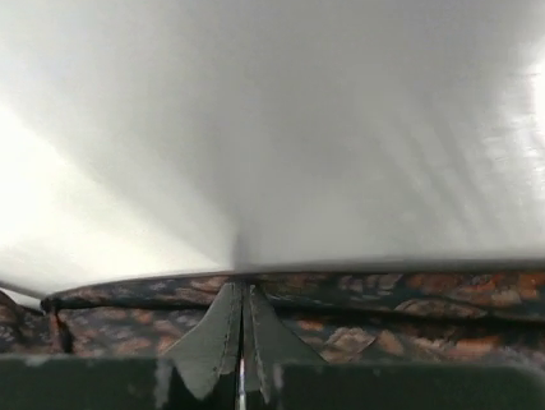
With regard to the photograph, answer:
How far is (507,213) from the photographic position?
11.1 centimetres

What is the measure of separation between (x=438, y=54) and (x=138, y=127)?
0.232 ft

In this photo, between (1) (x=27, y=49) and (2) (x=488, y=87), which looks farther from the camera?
(1) (x=27, y=49)

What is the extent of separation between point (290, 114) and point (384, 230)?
0.05 metres

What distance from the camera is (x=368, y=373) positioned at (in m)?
0.04

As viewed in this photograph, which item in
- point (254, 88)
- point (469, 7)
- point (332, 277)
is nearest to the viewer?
point (469, 7)

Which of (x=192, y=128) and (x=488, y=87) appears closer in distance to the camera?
(x=488, y=87)

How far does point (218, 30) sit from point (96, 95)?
41mm

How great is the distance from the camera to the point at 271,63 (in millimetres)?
91

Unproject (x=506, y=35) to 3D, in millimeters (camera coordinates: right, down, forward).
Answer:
(33, -24, 74)

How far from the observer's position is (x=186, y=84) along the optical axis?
0.334 ft

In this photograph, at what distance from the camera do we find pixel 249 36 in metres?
0.09

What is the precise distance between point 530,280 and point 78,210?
0.483ft

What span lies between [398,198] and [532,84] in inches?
1.68

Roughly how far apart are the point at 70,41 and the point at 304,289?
10.8cm

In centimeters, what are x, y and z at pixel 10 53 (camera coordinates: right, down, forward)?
(-5.9, -3.4, 10.8)

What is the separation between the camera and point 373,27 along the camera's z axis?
79mm

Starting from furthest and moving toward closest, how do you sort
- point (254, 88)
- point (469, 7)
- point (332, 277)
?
point (332, 277), point (254, 88), point (469, 7)

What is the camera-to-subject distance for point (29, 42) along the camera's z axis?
103 mm

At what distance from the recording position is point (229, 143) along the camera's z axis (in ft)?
0.38

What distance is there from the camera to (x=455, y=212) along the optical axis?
0.12m

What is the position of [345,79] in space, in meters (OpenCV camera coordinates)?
(0.013, -0.022, 0.090)

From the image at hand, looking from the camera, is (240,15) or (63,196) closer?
(240,15)
